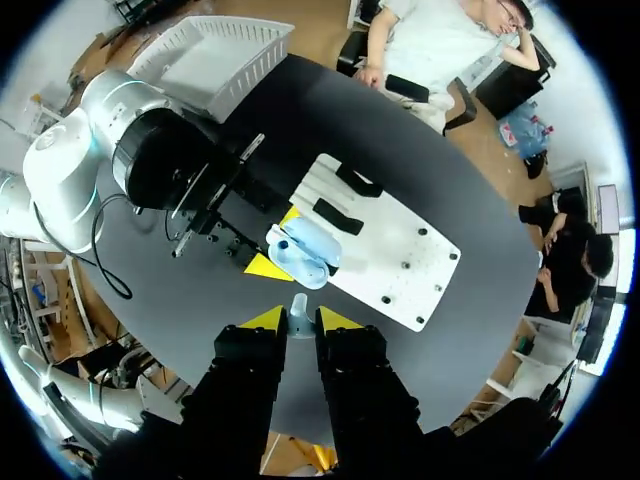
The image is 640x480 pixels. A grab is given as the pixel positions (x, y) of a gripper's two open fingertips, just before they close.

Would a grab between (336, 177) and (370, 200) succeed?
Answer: No

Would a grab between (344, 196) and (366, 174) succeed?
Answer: Yes

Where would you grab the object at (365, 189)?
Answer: [[348, 195], [363, 173]]

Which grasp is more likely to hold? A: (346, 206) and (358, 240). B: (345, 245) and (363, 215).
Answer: A

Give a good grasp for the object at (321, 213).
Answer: [[311, 196], [361, 235]]

